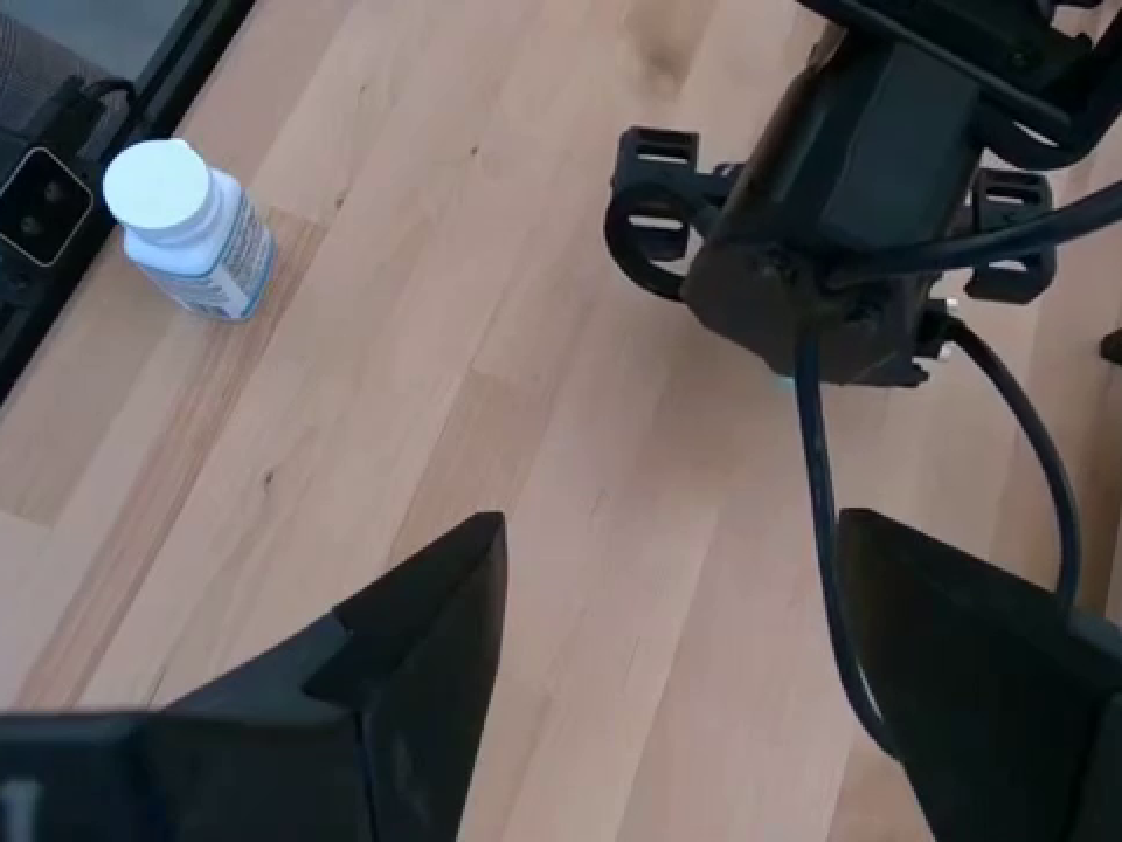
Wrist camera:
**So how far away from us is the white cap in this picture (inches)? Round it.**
12 inches

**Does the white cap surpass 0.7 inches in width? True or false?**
True

